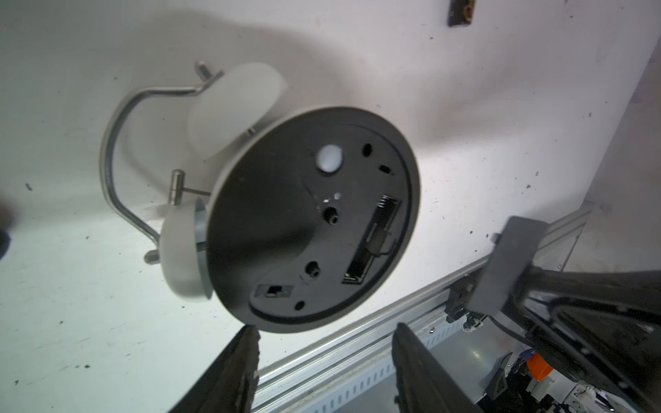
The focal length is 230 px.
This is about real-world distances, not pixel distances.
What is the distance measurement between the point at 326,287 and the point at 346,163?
0.070 meters

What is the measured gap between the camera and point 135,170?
0.387 feet

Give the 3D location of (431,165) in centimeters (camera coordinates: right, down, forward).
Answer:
(9.7, -3.3, 21.4)

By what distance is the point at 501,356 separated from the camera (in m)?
0.603

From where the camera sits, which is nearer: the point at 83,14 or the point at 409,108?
the point at 83,14

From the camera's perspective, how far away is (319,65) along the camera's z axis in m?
0.138

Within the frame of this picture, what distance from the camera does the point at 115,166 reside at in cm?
11.3

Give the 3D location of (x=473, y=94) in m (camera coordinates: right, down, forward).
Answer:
(0.130, -0.091, 0.204)

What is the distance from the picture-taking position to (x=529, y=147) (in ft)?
0.921

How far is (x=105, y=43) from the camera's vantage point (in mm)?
97

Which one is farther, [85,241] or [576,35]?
[576,35]

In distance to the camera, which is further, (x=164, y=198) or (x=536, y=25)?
(x=536, y=25)

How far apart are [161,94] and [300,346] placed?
22.1 centimetres

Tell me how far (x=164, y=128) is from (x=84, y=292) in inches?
3.83

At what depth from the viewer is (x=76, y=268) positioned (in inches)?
4.81

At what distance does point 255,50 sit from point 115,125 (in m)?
0.075

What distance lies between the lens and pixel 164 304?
15.0cm

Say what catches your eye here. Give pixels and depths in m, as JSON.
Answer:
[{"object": "alarm clock", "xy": [311, 221], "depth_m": 0.112}, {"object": "white table", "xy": [501, 143], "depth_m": 0.251}, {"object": "bright metal carry handle", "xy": [107, 150], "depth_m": 0.110}]
